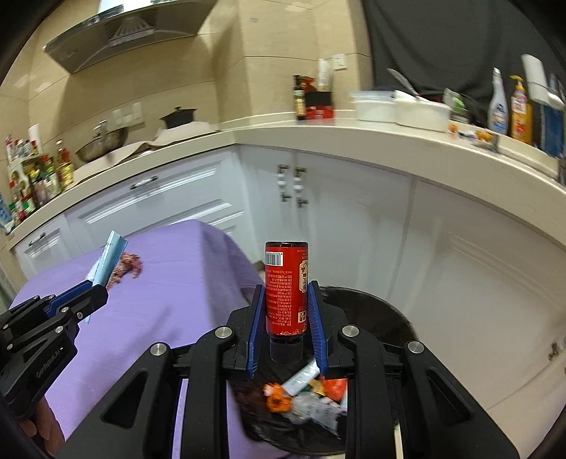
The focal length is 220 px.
The red labelled bottle at (286, 288) has a depth from the camera of 0.106 m.
The black-lined bin at (389, 318) has a depth from the camera of 0.302 m.
The spot at (342, 381) has a depth from the camera of 0.305 m.
